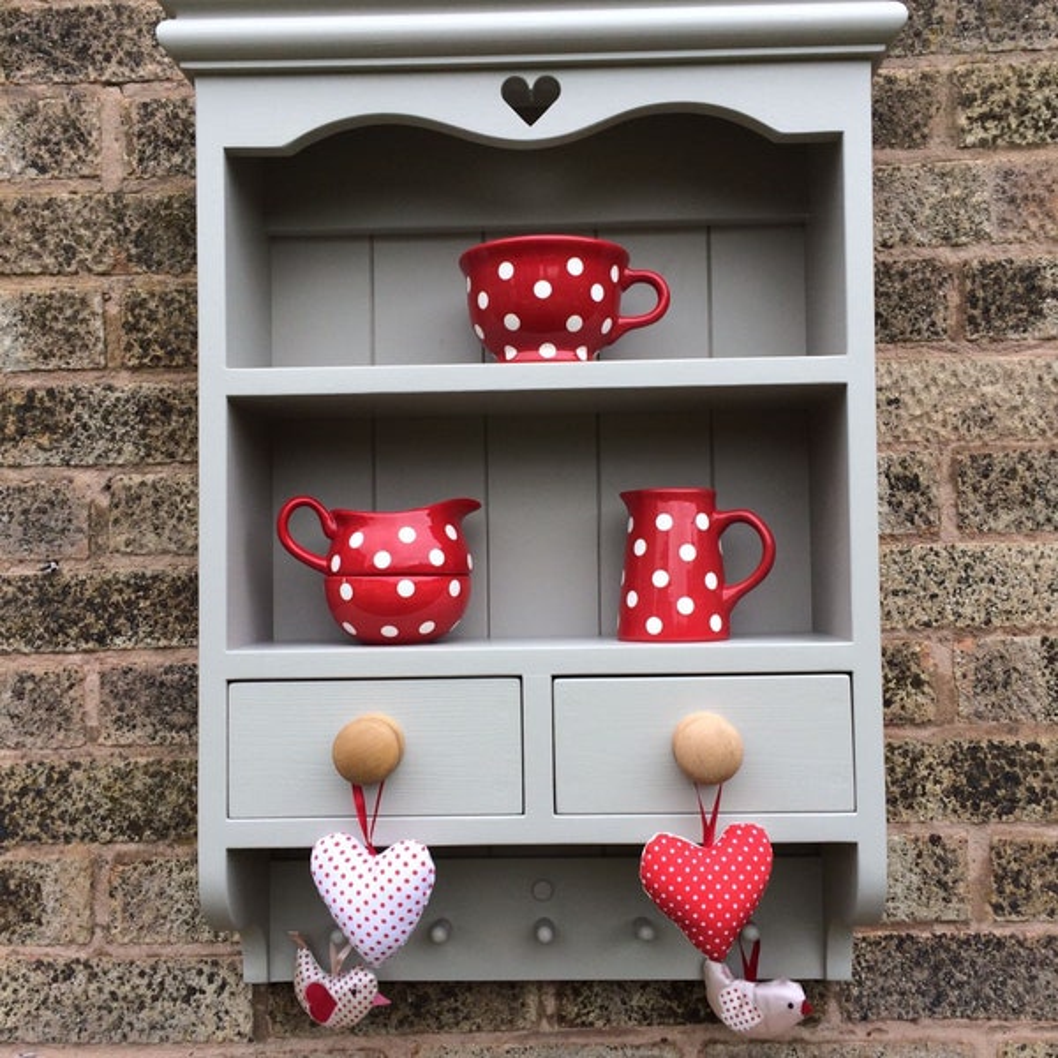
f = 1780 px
If you measured the wooden drawer @ (x=432, y=753) with a tape, what would you get along its longest side?
[1] 0.20 m
[2] 0.72 m
[3] 0.11 m
[4] 0.38 m
=> 1
what depth is the red polka dot pitcher @ (x=390, y=568) at
[1] 0.71 m
[2] 1.25 m
=> 2
larger object among the stone brick @ (x=422, y=1011) and the red polka dot teacup?
[1] the red polka dot teacup
[2] the stone brick
=> 2
The drawer front @ (x=649, y=716) length?
[1] 0.20 m
[2] 0.10 m
[3] 0.41 m
[4] 0.85 m
=> 1
